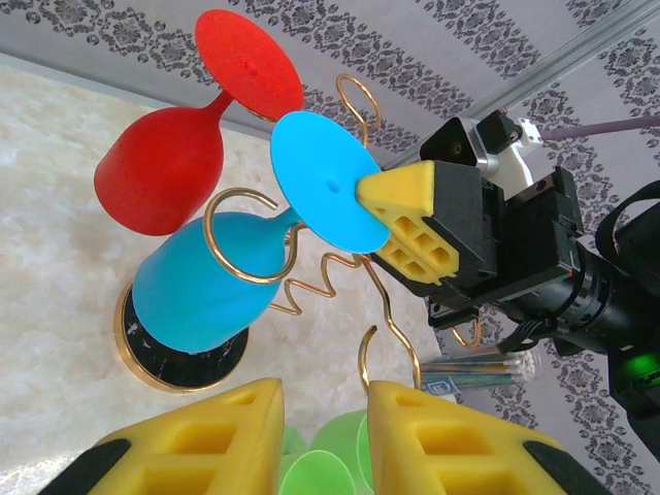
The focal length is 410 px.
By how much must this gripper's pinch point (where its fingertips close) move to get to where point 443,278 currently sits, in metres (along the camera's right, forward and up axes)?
(0.062, 0.116, 0.020)

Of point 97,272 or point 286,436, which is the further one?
point 286,436

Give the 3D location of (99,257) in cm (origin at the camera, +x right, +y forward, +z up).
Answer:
(-24.3, 43.8, -0.7)

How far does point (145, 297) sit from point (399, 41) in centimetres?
55.0

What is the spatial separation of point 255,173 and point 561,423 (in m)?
0.68

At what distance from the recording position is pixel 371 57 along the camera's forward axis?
0.63 metres

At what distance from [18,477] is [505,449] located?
0.41 m

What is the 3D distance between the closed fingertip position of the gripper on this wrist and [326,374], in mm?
517

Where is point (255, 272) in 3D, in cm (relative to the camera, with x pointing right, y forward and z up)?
(-3.9, 23.1, -1.2)

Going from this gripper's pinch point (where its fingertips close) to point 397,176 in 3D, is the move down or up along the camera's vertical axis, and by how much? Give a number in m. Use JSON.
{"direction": "up", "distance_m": 0.071}

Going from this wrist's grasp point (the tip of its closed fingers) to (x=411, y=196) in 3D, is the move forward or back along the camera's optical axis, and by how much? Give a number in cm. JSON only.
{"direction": "forward", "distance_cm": 9.7}

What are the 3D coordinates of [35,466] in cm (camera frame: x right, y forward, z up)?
(-24.2, 33.8, -18.1)

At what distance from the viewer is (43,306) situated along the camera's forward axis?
15.17 inches

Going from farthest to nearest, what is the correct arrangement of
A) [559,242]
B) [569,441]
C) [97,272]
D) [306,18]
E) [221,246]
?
[569,441] > [306,18] > [97,272] > [221,246] > [559,242]

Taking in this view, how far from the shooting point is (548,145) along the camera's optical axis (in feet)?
2.46

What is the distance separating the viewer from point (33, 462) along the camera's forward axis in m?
0.34

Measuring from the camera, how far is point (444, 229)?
0.19m

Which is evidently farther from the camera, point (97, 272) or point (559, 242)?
point (97, 272)

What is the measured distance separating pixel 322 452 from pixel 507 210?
0.24 m

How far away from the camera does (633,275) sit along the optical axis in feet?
0.73

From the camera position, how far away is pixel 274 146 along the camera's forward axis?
0.17 metres

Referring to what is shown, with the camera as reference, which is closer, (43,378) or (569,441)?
(43,378)

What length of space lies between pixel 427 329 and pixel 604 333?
1.924ft

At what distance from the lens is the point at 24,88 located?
45.3 cm

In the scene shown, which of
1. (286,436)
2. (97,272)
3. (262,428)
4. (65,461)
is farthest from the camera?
(286,436)

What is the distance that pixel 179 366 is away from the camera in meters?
0.43

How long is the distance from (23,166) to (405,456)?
0.50 m
